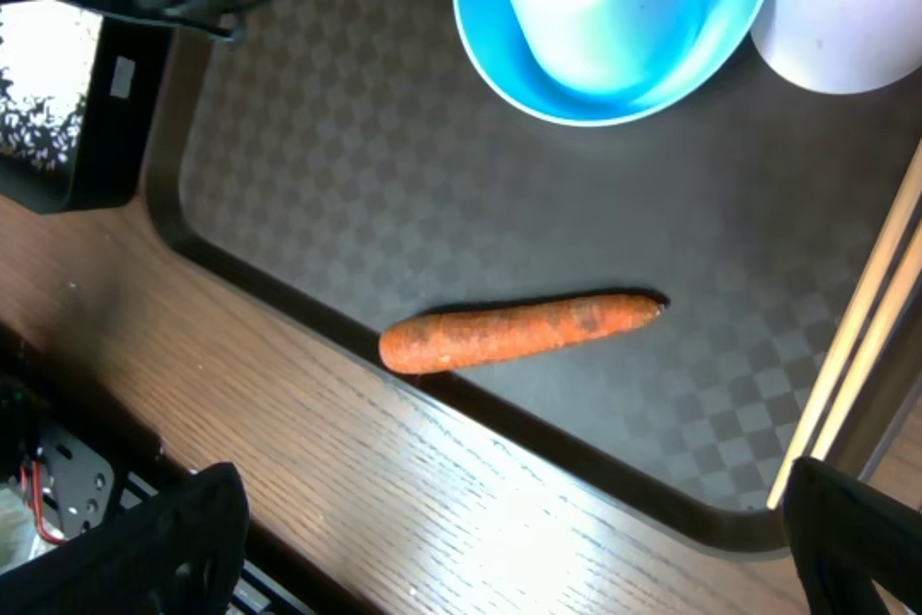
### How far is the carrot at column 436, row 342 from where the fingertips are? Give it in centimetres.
16.7

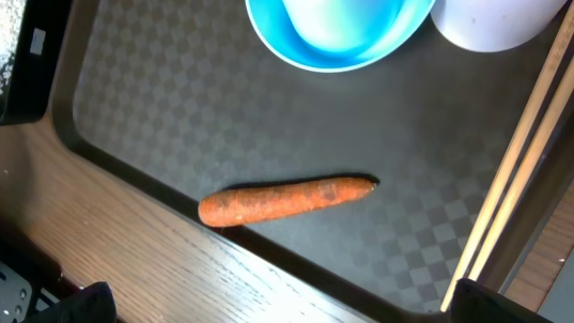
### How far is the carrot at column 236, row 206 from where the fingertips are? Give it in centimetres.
16.7

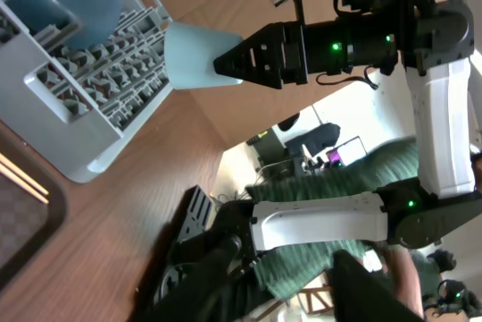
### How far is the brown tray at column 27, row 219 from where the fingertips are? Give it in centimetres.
34.6

